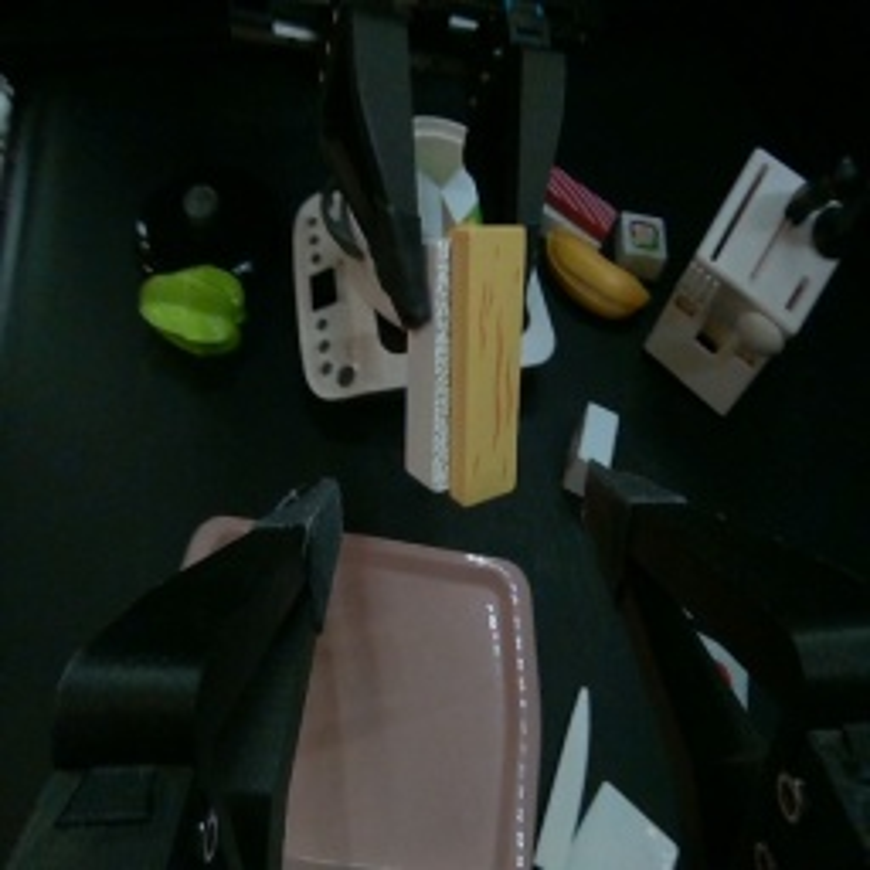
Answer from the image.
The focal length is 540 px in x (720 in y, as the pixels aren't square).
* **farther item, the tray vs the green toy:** the green toy
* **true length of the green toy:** 7 centimeters
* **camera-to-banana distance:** 45 centimeters
